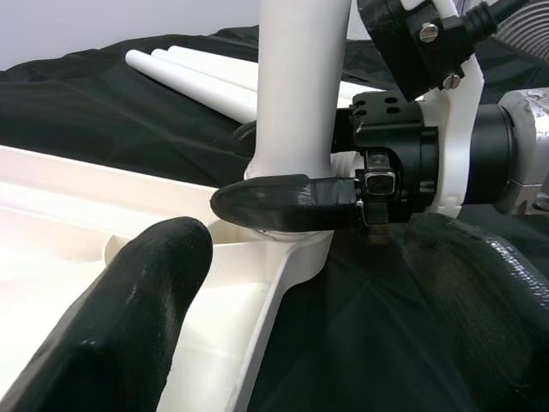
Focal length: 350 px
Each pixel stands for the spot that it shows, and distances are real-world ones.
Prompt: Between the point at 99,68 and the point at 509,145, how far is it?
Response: My estimate is 50 centimetres.

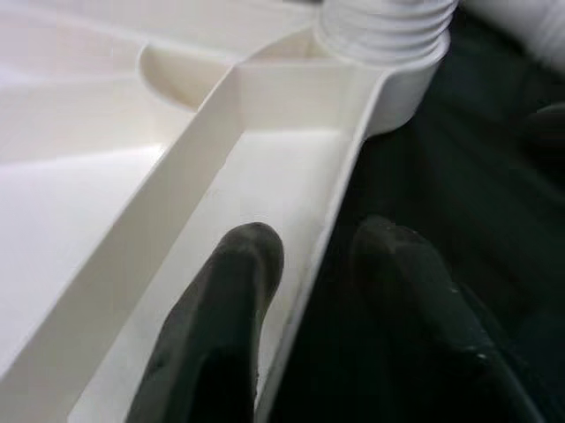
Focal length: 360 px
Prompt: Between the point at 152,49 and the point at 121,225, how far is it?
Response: My estimate is 10 centimetres.

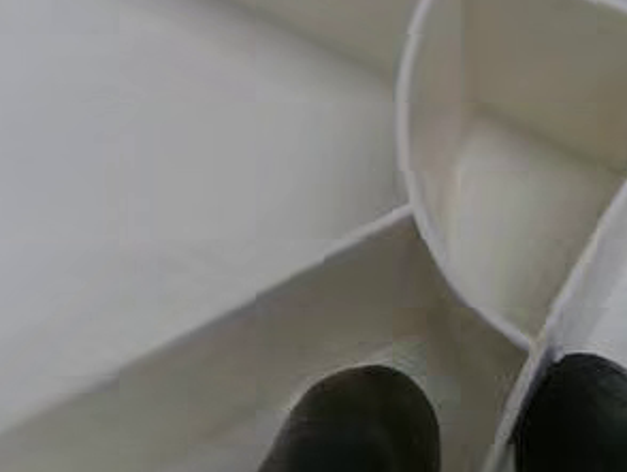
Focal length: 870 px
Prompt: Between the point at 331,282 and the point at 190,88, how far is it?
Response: My estimate is 6 centimetres.

